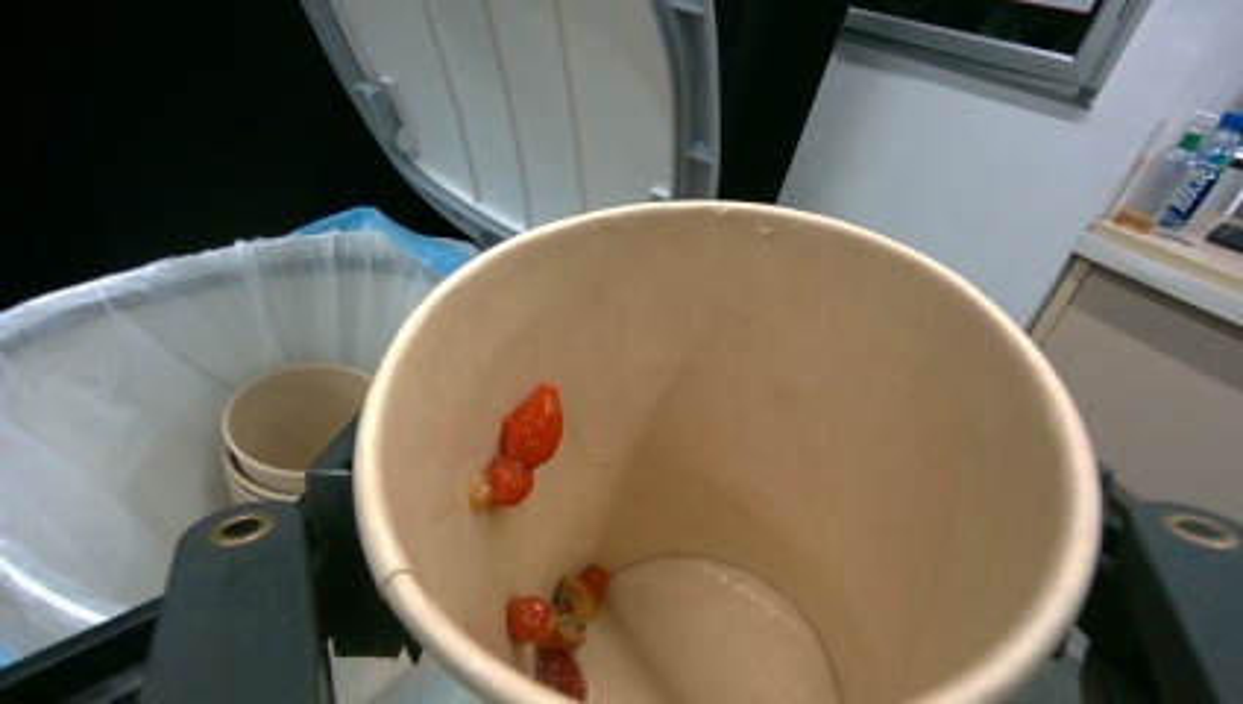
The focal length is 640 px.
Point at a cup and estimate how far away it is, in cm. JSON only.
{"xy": [816, 476], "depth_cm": 13.1}
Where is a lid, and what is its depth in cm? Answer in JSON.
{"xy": [537, 101], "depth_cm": 23.0}
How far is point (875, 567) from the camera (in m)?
0.115
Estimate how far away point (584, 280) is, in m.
0.110
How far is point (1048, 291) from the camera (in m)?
1.224
